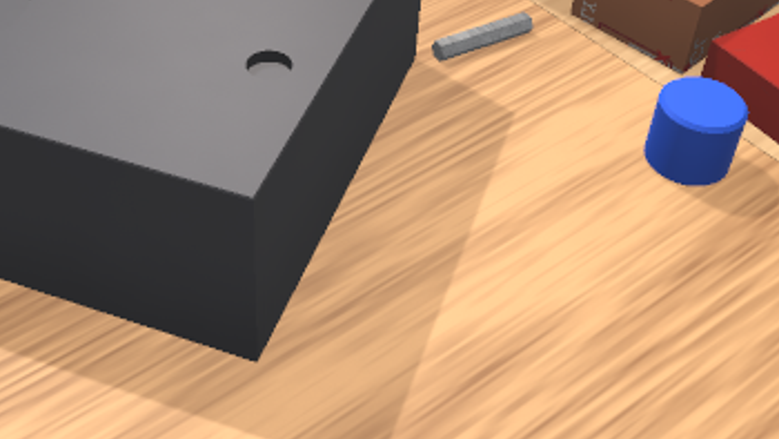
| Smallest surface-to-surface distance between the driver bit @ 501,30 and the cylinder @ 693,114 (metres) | 0.066 |
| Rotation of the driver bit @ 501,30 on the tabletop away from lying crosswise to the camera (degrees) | 31 |
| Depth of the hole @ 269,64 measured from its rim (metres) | 0.004 |
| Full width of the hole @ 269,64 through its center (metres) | 0.013 |
